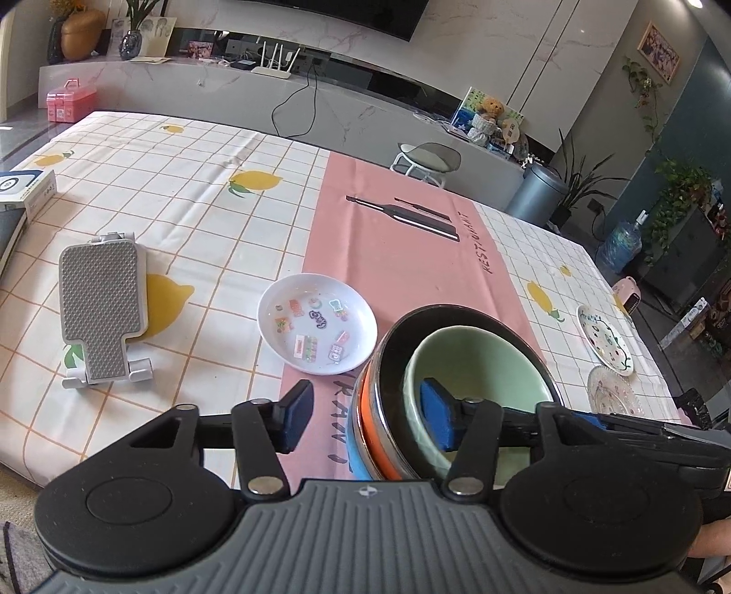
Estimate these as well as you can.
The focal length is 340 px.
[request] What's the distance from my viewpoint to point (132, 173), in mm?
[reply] about 341 mm
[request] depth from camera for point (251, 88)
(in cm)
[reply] about 136.9 cm
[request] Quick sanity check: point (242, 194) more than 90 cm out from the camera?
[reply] no
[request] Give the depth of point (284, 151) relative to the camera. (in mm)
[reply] about 505 mm
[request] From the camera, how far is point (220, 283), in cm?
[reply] about 27.8 cm
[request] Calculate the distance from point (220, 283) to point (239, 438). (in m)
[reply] about 0.228 m
